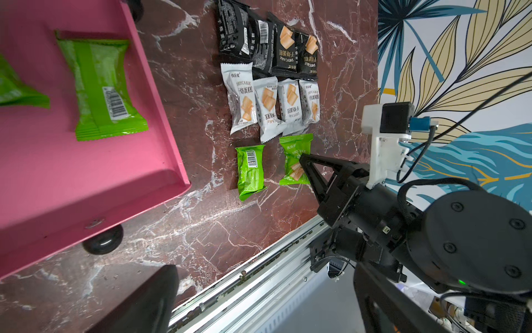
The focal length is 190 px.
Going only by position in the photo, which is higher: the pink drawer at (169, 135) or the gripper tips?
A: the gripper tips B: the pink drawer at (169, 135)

B

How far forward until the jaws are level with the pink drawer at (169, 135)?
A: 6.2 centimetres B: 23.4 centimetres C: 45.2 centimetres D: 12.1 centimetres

D

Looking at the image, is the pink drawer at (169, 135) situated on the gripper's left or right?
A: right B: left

B

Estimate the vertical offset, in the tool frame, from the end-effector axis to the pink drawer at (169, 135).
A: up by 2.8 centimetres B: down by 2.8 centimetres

A

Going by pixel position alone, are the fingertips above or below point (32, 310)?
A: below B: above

B

